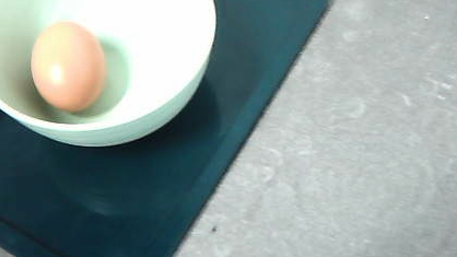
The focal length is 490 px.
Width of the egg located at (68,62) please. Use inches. roughly 1.6 inches
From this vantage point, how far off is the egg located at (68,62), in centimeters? roughly 27.7 centimeters
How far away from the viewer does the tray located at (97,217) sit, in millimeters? roughly 282 millimeters
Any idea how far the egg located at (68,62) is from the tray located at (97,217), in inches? roughly 3.5 inches
